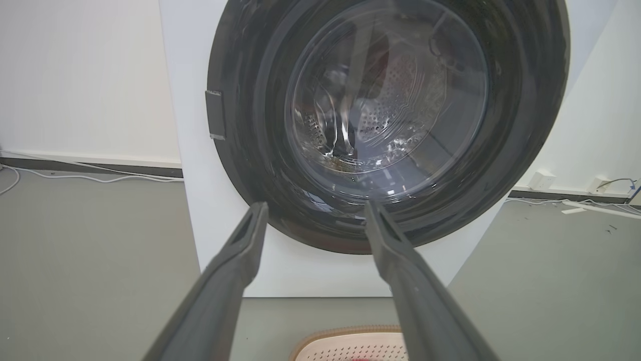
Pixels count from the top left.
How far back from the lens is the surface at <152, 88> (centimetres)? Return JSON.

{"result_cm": 89.9}

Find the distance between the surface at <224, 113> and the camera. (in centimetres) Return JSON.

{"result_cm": 30.4}

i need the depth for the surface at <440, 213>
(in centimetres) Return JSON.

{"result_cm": 41.0}

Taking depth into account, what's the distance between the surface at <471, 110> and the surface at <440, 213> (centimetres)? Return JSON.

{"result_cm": 17.3}

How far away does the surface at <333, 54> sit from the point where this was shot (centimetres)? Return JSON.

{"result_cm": 31.9}

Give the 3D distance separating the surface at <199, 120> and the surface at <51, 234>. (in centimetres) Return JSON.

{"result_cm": 76.4}

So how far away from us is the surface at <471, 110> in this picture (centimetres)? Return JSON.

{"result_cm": 36.3}

